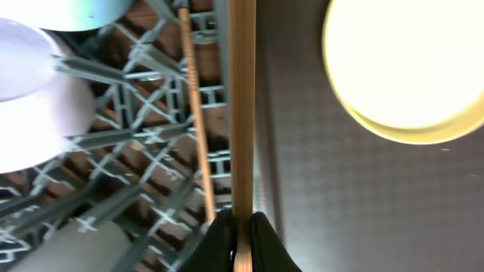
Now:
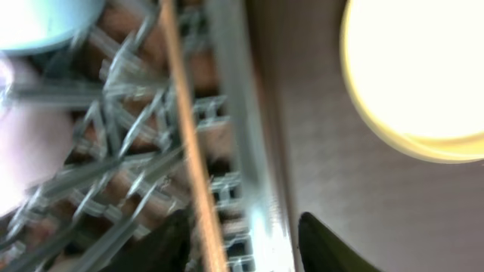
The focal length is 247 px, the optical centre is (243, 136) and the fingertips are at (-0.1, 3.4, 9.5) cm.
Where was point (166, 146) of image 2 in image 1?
[173, 122]
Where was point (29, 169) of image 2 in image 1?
[65, 126]
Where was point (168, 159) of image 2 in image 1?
[173, 135]
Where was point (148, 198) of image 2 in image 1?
[154, 167]
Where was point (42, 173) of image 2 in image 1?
[74, 132]
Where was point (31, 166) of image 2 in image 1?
[67, 124]
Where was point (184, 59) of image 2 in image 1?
[193, 50]
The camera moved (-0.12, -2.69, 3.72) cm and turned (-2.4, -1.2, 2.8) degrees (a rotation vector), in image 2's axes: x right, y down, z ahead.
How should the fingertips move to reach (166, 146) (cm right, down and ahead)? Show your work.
Same point in image 1: (173, 122)
Lens distortion: small
Corrected for the turn = (173, 122) rotated by (2.4, 1.2, -2.8) degrees = (178, 115)
Parallax in y = 115 - 146 = -31 px
Pixels from centre = 115 - 136 = -21 px
Depth = (focal length * move down - pixels from centre * move ahead) / parallax = (247 * (-2.69) - (-21) * 3.72) / (-31) = (-664.43 - (-78.12)) / (-31) = -586.31 / (-31) = 18.9 cm
Right of the camera = (x - centre x) * depth / focal length = (166 - 243) * 18.9 / 247 = -5.9 cm
Down from the camera = (y - centre y) * depth / focal length = (146 - 136) * 18.9 / 247 = 0.8 cm
Offset = (right, down, depth) - fingertips = (-5.9, 0.8, 18.9) - (-0.1, 3.4, 9.5) = (-5.8, -2.6, 9.4) cm
If I closed now, would that point be between the fingertips? no
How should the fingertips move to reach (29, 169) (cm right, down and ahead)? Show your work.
Same point in image 1: (65, 126)
Lens distortion: small
Corrected for the turn = (65, 126) rotated by (2.4, 1.2, -2.8) degrees = (72, 124)
Parallax in y = 124 - 169 = -45 px
Pixels from centre = 124 - 136 = -12 px
Depth = (focal length * move down - pixels from centre * move ahead) / parallax = (247 * (-2.69) - (-12) * 3.72) / (-45) = (-664.43 - (-44.64)) / (-45) = -619.79 / (-45) = 13.8 cm
Right of the camera ≈ -12.2 cm
Down from the camera ≈ 1.9 cm
Offset = (right, down, depth) - fingertips = (-12.2, 1.9, 13.8) - (-0.1, 3.4, 9.5) = (-12.1, -1.5, 4.3) cm
If I closed now, would that point be between the fingertips? no
